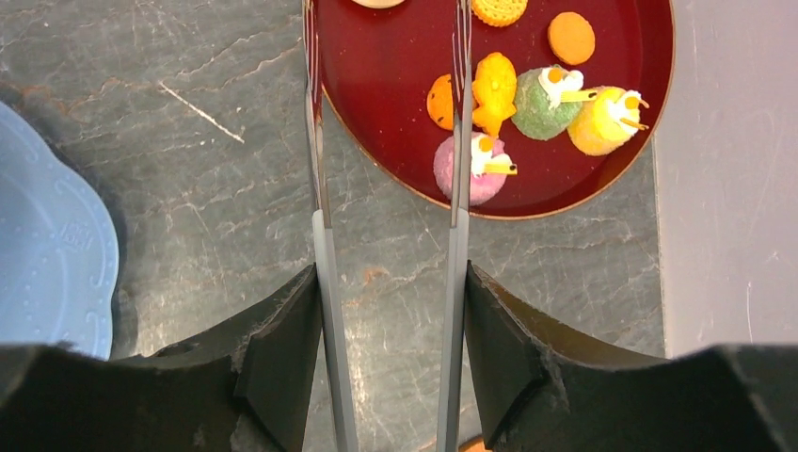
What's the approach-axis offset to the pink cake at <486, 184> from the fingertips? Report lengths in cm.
12.8 cm
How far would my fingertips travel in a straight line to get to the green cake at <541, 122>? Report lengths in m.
0.219 m
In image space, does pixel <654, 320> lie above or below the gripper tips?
below
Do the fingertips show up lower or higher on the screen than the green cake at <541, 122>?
lower
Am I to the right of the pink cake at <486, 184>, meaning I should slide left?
no
